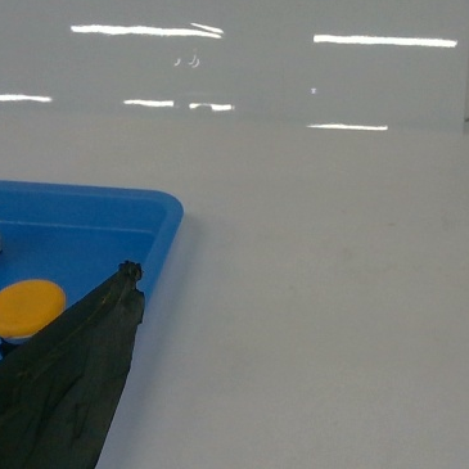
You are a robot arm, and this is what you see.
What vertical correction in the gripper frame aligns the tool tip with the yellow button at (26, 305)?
12.7 cm down
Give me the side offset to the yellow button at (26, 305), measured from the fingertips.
15.9 cm left
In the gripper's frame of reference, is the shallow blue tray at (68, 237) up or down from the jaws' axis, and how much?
19.1 cm down
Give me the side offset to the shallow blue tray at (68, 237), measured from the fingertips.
21.0 cm left
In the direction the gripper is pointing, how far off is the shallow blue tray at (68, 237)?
26.8 cm
